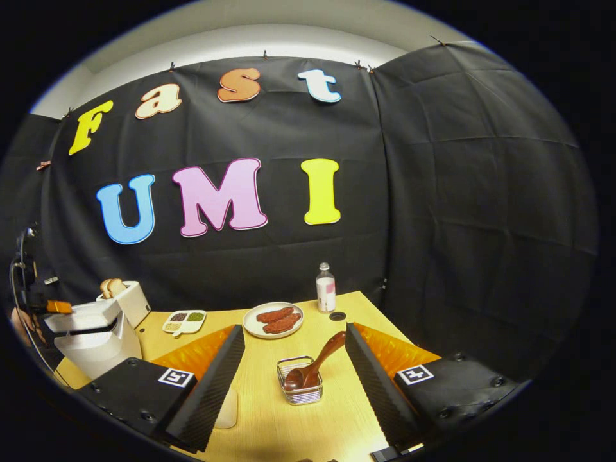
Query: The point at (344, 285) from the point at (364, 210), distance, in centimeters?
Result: My estimate is 40.8 cm.
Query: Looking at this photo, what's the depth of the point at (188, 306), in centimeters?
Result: Approximately 73.7 cm.
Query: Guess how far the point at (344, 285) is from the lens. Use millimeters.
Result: Maybe 935 mm.
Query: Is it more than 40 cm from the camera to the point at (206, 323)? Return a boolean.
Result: True
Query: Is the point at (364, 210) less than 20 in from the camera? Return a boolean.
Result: False
